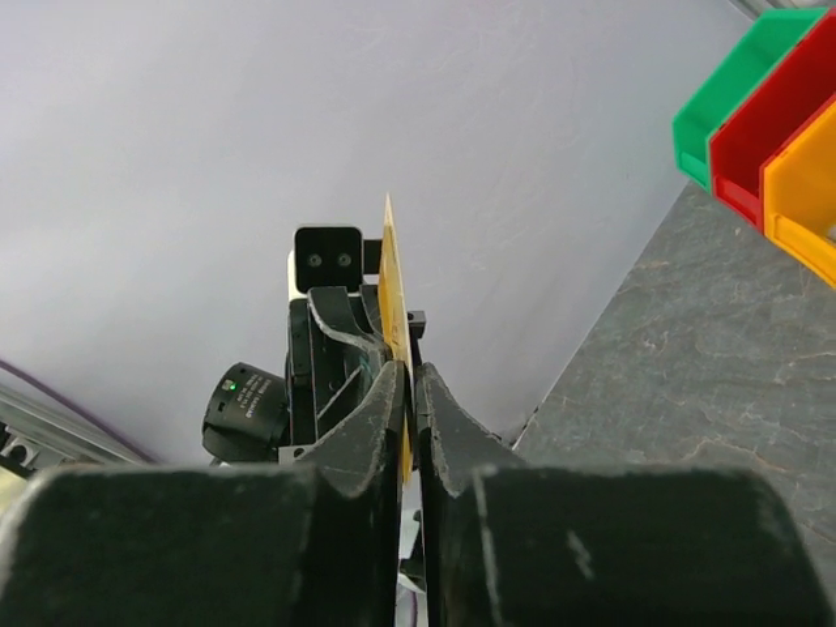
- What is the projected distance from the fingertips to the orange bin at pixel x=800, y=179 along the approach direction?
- roughly 0.264 metres
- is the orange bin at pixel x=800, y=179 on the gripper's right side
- yes
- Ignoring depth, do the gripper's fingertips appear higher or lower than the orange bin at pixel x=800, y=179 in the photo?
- lower
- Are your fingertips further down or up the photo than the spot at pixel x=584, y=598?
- up
